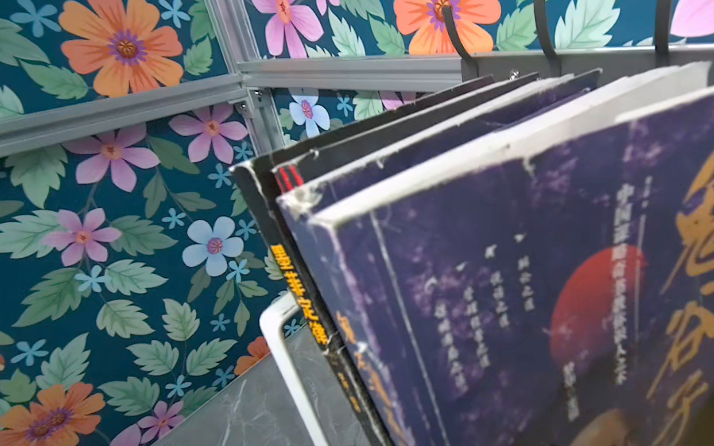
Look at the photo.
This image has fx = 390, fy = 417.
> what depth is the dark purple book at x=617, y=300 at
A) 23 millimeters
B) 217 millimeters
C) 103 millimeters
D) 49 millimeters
C
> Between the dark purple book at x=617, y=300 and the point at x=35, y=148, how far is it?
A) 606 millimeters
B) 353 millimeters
A
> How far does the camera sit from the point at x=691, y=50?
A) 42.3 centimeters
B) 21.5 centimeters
B
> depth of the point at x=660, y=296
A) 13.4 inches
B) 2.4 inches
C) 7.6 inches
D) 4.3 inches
D
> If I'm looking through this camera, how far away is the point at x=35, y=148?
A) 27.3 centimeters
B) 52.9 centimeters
B
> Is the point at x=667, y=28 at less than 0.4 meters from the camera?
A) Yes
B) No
A
